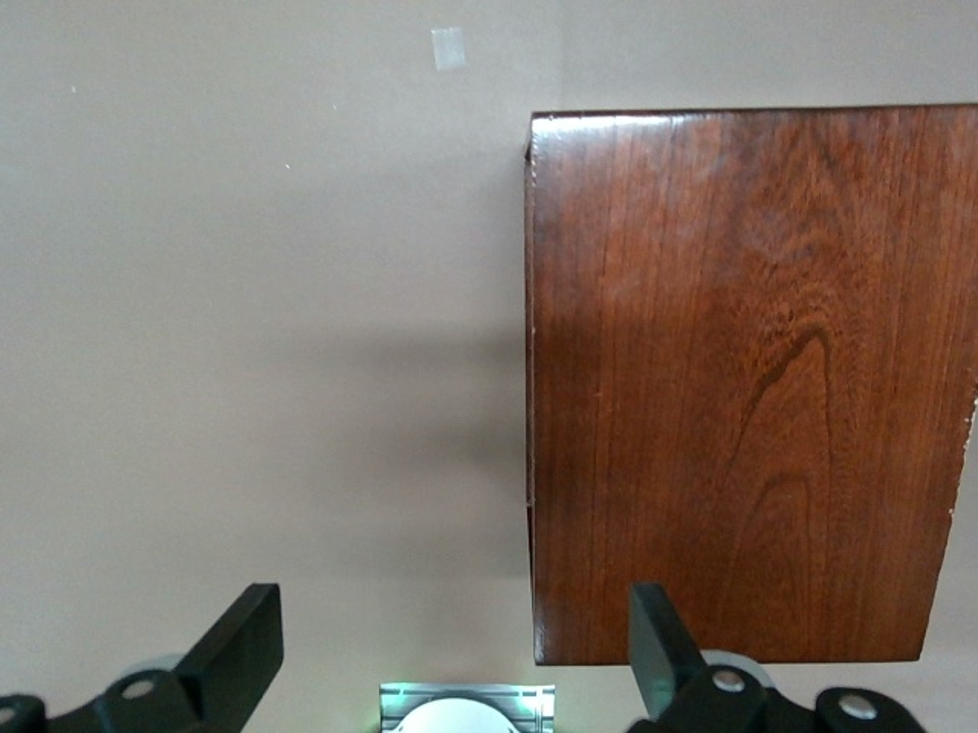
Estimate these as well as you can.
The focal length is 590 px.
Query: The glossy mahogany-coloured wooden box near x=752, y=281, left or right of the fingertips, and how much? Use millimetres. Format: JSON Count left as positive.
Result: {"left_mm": -150}
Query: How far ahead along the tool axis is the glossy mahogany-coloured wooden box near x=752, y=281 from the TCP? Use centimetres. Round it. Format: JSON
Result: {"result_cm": 16}
